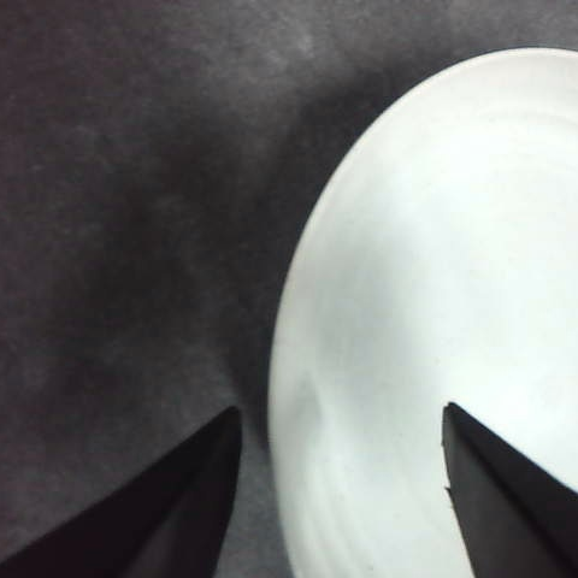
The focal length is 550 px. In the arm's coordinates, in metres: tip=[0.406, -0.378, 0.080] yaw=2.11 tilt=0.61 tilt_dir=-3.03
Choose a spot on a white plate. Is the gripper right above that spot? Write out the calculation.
White plate: pixel (507, 258)
Where the gripper would land: (315, 416)
Offset right in the picture ≈ 0.071 m
Offset up in the picture ≈ 0.053 m
Picture right, in the arm's axes = (cos(yaw), sin(yaw)) = (cos(2.11), sin(2.11)) = (-0.513, 0.858)
Picture up, in the arm's axes = (-sin(yaw), cos(yaw)) = (-0.858, -0.513)
Move = offset right × picture right + offset up × picture up = 0.071 × (-0.513, 0.858) + 0.053 × (-0.858, -0.513) = (-0.082, 0.034) m
Goal = tip + move = (0.406, -0.378) + (-0.082, 0.034) = (0.324, -0.344) m
Length of the move = √((-0.082)² + 0.034²) = 0.089 m
Lined up (within 0.02 m)? 0.089 ≥ 0.02, so no
